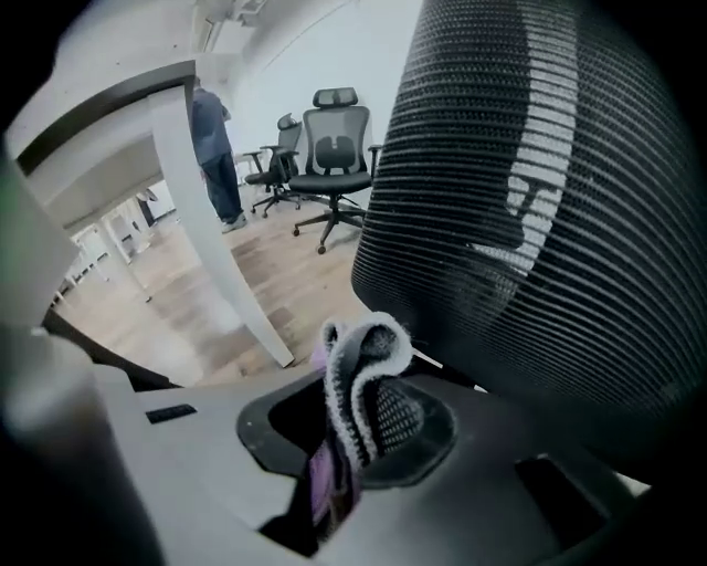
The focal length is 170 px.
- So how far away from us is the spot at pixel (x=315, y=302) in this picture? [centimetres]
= 81.5
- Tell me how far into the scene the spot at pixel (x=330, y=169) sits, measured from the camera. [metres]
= 1.259
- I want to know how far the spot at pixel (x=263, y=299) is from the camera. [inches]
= 32.2
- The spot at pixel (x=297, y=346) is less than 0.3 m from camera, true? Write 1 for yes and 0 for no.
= 0
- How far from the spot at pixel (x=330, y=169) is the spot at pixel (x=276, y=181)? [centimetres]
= 84.5
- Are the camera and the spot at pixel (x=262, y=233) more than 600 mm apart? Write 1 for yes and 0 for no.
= 1
